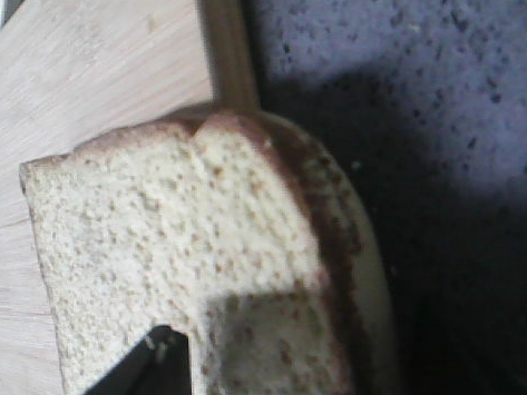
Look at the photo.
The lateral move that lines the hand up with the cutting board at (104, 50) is 0.064 metres left.
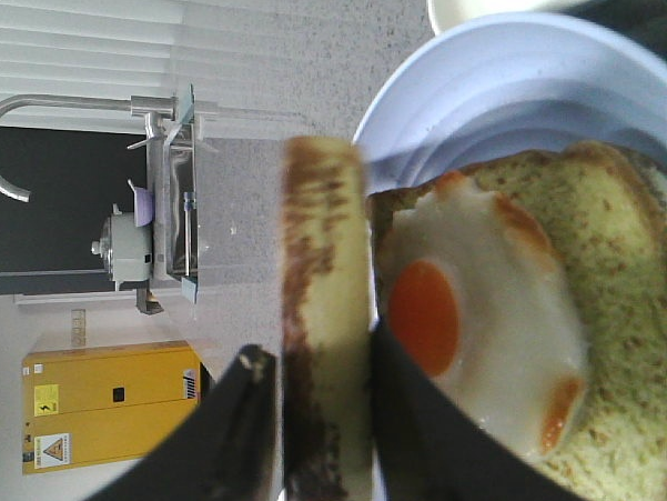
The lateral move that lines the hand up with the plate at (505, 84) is 0.061 metres right.
